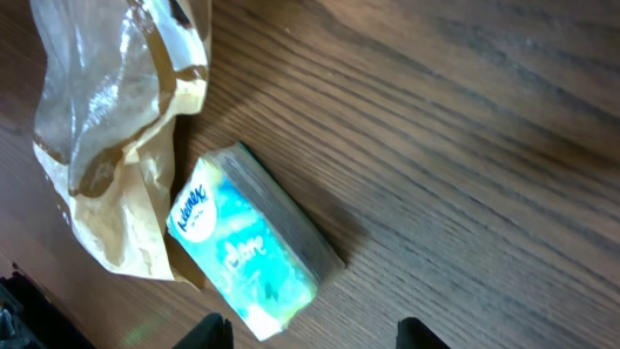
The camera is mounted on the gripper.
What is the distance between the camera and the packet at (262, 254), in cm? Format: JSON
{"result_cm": 15.3}
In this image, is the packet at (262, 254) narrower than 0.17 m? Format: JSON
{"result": true}
